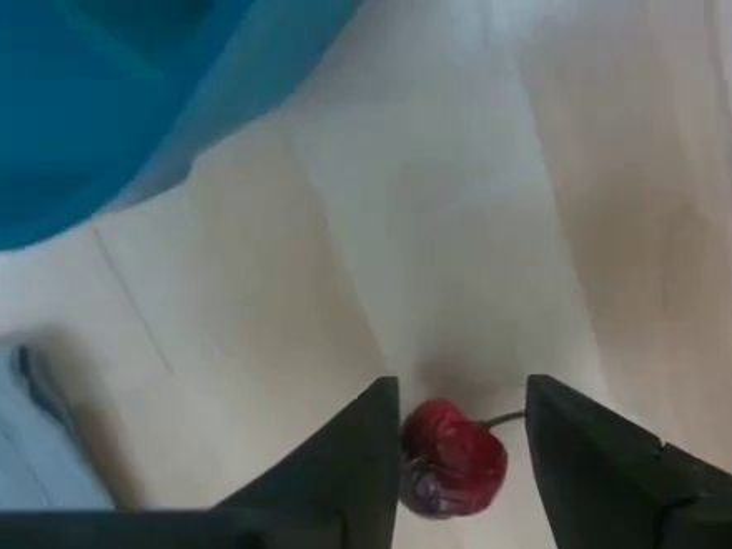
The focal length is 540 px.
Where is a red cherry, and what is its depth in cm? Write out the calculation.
Pixel: (453, 473)
Edge pixels: (454, 405), (454, 514)
Size in the image = 514 - 405 = 109 px
Actual size ~ 2.2 cm
Distance = focal length * actual size / size in the image = 540 * 2.2 / 109 = 10.9 cm
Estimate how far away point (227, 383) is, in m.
0.12
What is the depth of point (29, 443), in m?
0.12
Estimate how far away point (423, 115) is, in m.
0.10
